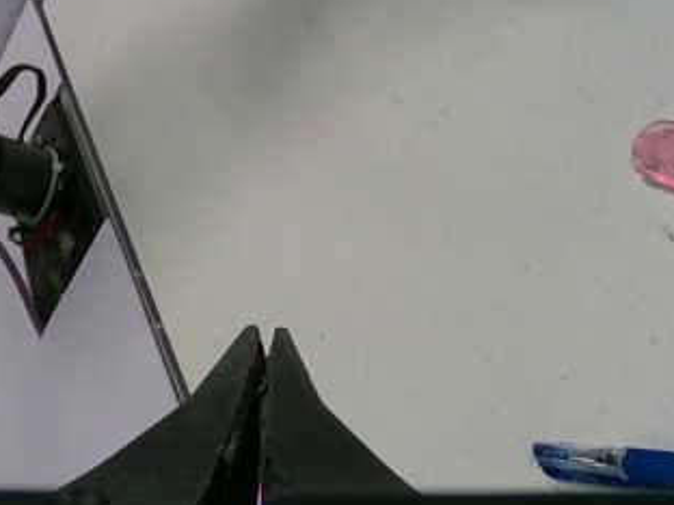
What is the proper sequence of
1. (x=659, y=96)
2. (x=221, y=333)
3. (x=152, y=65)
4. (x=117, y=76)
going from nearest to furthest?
(x=659, y=96), (x=221, y=333), (x=152, y=65), (x=117, y=76)

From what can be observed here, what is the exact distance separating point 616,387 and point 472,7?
19.0 centimetres

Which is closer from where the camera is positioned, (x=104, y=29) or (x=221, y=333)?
(x=221, y=333)

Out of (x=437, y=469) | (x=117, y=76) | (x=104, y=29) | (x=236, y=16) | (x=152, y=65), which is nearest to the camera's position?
(x=437, y=469)

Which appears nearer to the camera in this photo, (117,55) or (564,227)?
(564,227)

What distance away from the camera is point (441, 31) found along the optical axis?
403 millimetres

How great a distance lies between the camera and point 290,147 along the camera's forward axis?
0.474m

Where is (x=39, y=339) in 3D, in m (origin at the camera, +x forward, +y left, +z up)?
(0.664, 0.237, -0.070)

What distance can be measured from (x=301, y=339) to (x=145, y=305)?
0.165 meters

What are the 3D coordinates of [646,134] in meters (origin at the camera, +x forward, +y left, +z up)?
(0.303, -0.109, 0.042)

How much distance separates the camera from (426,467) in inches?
13.71

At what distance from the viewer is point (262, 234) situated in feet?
1.556

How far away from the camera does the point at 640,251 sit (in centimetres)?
30.1

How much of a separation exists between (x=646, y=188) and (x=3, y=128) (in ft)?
2.370

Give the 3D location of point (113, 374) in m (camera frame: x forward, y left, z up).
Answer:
(0.561, 0.150, -0.082)

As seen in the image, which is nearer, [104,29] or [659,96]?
[659,96]

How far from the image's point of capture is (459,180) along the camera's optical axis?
14.66 inches

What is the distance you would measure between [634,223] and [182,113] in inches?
14.04

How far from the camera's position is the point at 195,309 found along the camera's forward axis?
50.8cm

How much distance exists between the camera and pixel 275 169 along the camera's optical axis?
48.0cm

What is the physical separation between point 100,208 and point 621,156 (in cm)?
42.5

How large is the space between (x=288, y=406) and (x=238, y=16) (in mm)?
481

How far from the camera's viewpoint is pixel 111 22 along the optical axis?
718 millimetres
